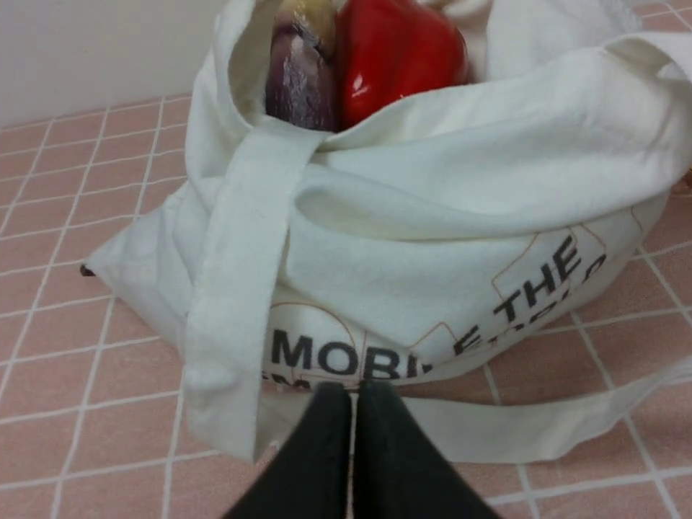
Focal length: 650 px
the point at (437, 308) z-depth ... 17.2 centimeters
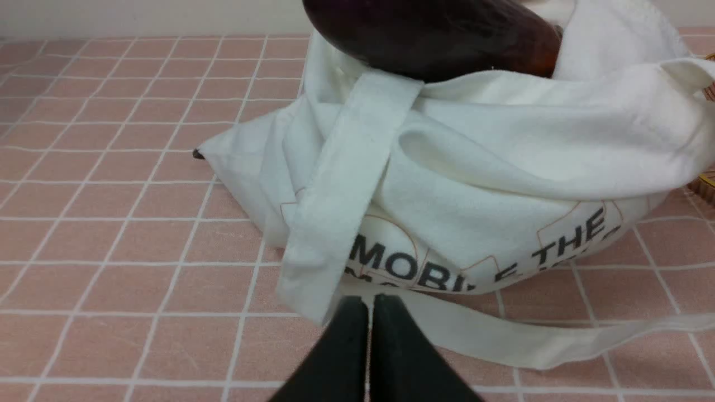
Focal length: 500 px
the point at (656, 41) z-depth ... 19.2 centimeters
